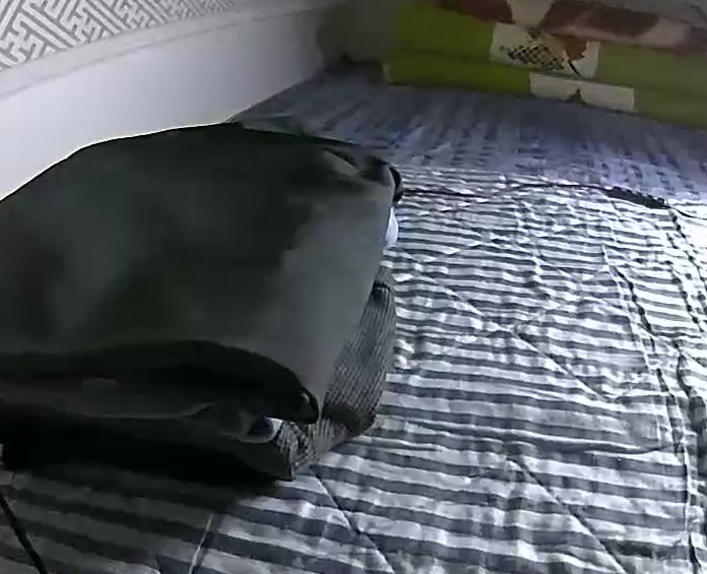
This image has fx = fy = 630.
1. Say the depth of the spot at (309, 225). Measure in meters. Roughly is fine.
In camera coordinates, the spot at (309, 225) has a depth of 0.37 m.
2. depth check: the spot at (66, 41) vs the spot at (256, 9), which is farther
In terms of distance to the camera, between the spot at (66, 41) and the spot at (256, 9) the larger belongs to the spot at (256, 9).
3. Find the distance between the spot at (230, 63) and the camera. Measure in meters. Roughly is fine.
Looking through the camera, the spot at (230, 63) is about 1.16 m away.
4. Please give distance of the spot at (379, 431) from the spot at (256, 9). Measure in meters. Roughly is fine.
A string stretched from the spot at (379, 431) to the spot at (256, 9) would measure 1.06 m.
5. Estimate the true distance between the spot at (66, 41) and the spot at (98, 432). Measure in meters. Roughly is fine.
The distance of the spot at (66, 41) from the spot at (98, 432) is about 0.56 m.
6. Find the depth of the spot at (540, 480). Measure in meters. Roughly is fine.
The spot at (540, 480) has a depth from the camera of 0.35 m.
